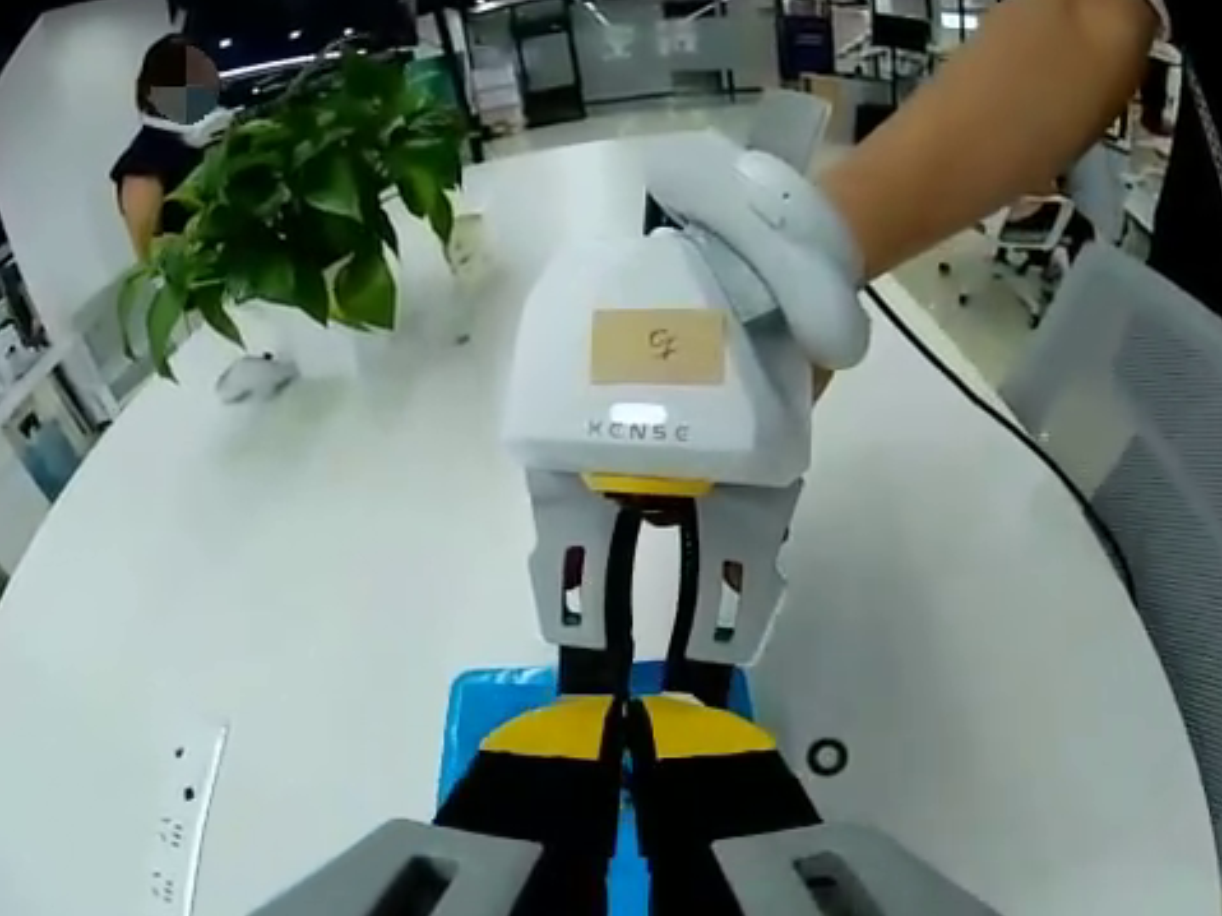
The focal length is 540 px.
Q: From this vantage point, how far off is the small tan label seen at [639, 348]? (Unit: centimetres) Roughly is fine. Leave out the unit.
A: 10
